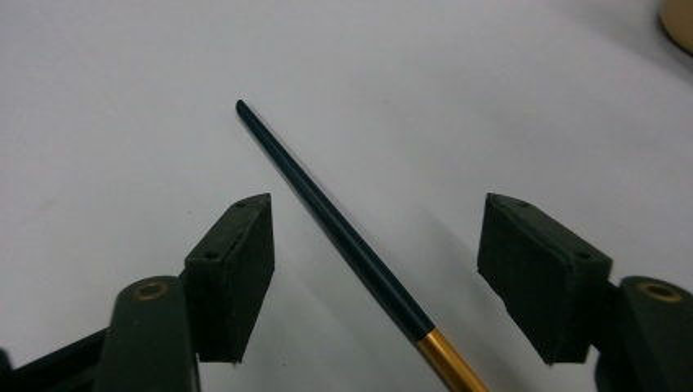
pixel (608, 75)/pixel (383, 239) farther from lens = Pixel (608, 75).
the thin dark stick at (327, 214) ↔ pixel (40, 51) distance = 0.15m.
depth reading for the thin dark stick at (327, 214) = 0.12m.
pixel (288, 146) → pixel (383, 239) length = 0.05m.
